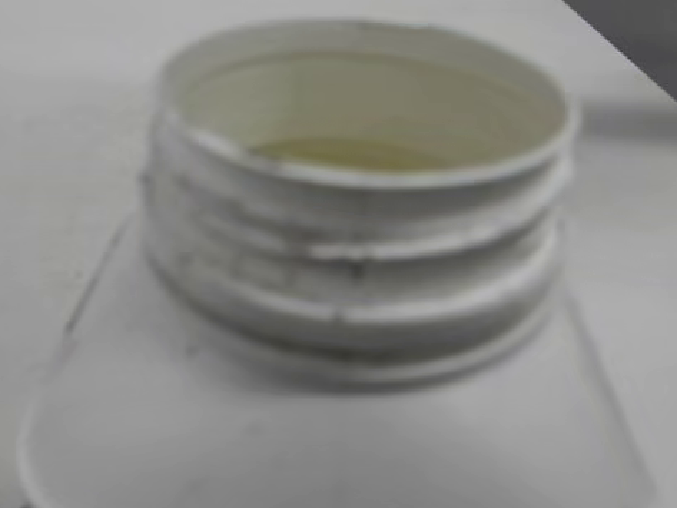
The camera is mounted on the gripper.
Give me the range from the camera to the surface at (656,19).
61.6 cm
Can you tell how far the surface at (580,256) is from the camera?
24.5 cm
Please tell me whether the surface at (591,55) or the surface at (36,85) is farther from the camera.
The surface at (591,55)
What's farther from the viewpoint: the surface at (590,269) or the surface at (543,26)?
The surface at (543,26)
